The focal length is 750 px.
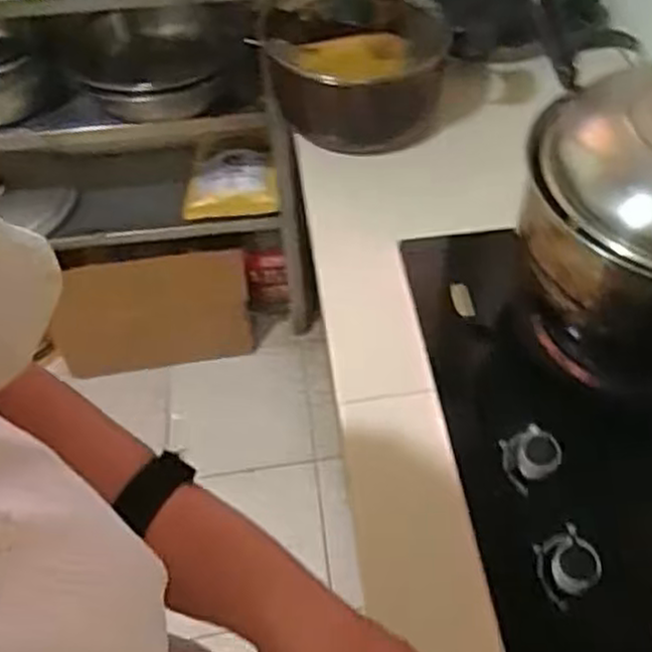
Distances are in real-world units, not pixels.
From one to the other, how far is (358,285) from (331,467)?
2.265 ft

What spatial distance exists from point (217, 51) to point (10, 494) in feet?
3.455

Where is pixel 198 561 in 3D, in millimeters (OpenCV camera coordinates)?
(-65, 121, 412)

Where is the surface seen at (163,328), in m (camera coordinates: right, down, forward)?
(-0.330, -0.001, 1.579)

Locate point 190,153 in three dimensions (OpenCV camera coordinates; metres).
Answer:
(-0.270, -0.353, 1.509)

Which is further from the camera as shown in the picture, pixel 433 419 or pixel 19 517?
pixel 433 419

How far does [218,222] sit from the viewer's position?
1385 mm

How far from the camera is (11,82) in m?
1.148

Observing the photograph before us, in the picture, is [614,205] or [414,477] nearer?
[614,205]

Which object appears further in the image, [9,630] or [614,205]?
[614,205]

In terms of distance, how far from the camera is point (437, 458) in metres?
0.765

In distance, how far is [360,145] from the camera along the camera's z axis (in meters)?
0.975

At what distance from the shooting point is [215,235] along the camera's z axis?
138.6 cm

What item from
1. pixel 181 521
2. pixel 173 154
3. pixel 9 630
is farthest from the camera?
pixel 173 154

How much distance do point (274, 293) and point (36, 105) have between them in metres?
0.618

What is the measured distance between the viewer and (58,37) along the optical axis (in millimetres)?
1181

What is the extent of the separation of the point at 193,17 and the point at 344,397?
715mm

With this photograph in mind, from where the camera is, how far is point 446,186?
1.066 meters

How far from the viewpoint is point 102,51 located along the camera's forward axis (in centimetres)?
118.9

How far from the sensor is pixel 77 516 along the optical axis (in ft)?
0.820

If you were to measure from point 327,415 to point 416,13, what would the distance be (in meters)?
0.800

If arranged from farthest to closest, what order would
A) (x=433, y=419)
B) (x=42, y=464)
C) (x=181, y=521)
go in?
(x=433, y=419) > (x=181, y=521) > (x=42, y=464)

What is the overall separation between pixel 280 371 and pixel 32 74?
0.732m
